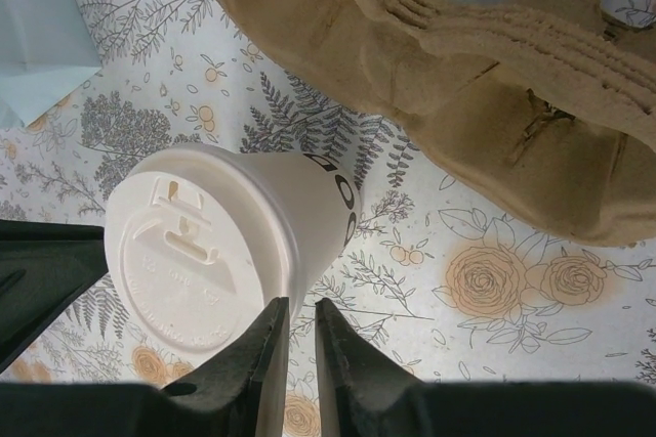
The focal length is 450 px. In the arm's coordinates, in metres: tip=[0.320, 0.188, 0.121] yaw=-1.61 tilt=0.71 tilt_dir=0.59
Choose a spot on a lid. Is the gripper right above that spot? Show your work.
Lid: at (182, 270)
Where the gripper would land: (398, 224)
Gap right in the image ≈ -0.047 m
Gap up in the image ≈ 0.006 m (as if seen from straight overhead; perspective puts the point's pixel below the landing spot)
Image right, in the arm's axes = (cos(yaw), sin(yaw)) = (cos(-1.61), sin(-1.61)) = (-0.039, -0.999)
Image up, in the arm's axes = (-sin(yaw), cos(yaw)) = (0.999, -0.039)
Move = gap right × image right + gap up × image up = -0.047 × (-0.039, -0.999) + 0.006 × (0.999, -0.039) = (0.008, 0.047) m
Target = tip + move = (0.320, 0.188) + (0.008, 0.047) = (0.328, 0.235) m
Length of the move = √(0.008² + 0.047²) = 0.048 m
Lined up (within 0.02 m)? 0.048 ≥ 0.02, so no
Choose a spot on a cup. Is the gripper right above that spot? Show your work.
Cup: at (231, 224)
Where the gripper would land: (398, 224)
Gap right in the image ≈ -0.021 m
Gap up in the image ≈ 0.027 m
Image right, in the arm's axes = (cos(yaw), sin(yaw)) = (cos(-1.61), sin(-1.61)) = (-0.039, -0.999)
Image up, in the arm's axes = (-sin(yaw), cos(yaw)) = (0.999, -0.039)
Move = gap right × image right + gap up × image up = -0.021 × (-0.039, -0.999) + 0.027 × (0.999, -0.039) = (0.028, 0.020) m
Target = tip + move = (0.320, 0.188) + (0.028, 0.020) = (0.348, 0.208) m
Length of the move = √(0.028² + 0.020²) = 0.034 m
Lined up (within 0.02 m)? 0.034 ≥ 0.02, so no
